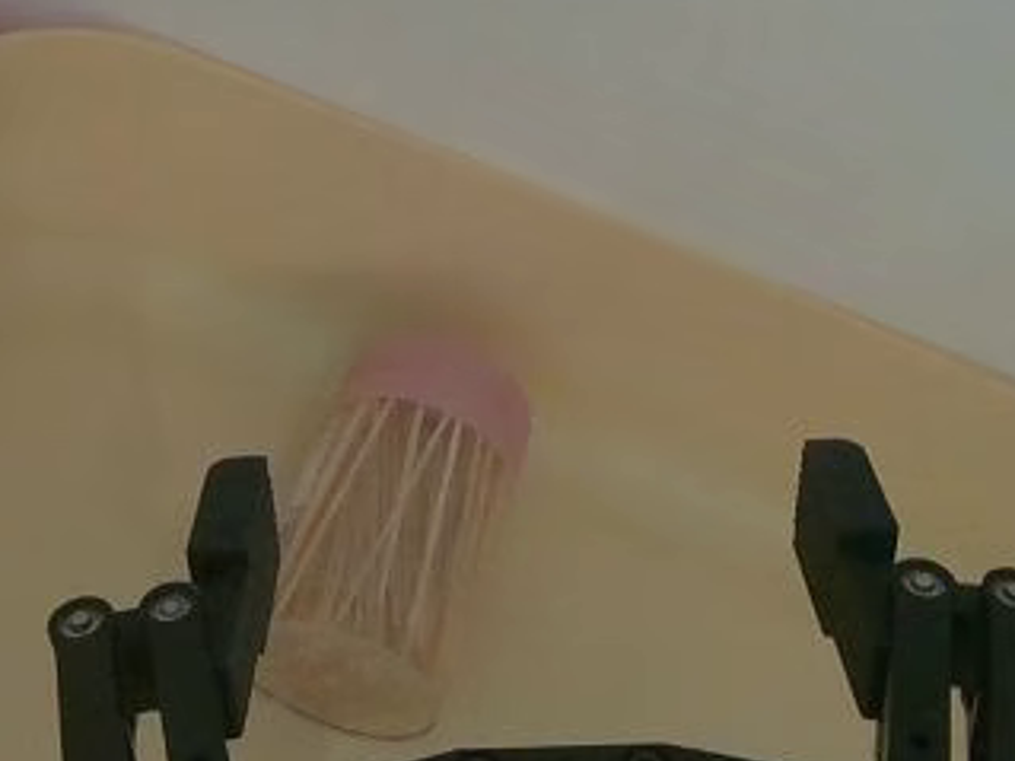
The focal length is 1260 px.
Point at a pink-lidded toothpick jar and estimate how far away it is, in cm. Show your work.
Position in the image: (399, 536)
Edge pixels: (319, 719), (450, 340)
Span in the image = √((450 - 319)² + (719 - 340)²) = 401 px
Real span ≈ 9.3 cm
Distance = focal length · real span / span in the image = 1260 · 9.3 / 401 = 29.2 cm
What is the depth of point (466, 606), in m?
0.29
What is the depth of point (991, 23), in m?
0.24
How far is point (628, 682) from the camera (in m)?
0.31
